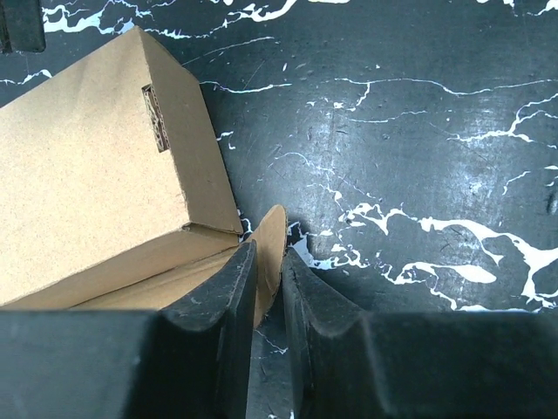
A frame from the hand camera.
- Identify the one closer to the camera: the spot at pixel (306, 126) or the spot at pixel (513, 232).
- The spot at pixel (513, 232)
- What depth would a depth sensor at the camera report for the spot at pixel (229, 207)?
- About 0.164 meters
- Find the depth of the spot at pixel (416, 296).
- About 0.145 meters
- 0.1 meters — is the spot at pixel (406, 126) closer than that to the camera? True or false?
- False
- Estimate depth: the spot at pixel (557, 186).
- About 0.135 meters
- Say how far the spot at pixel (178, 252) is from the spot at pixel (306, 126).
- About 0.086 meters
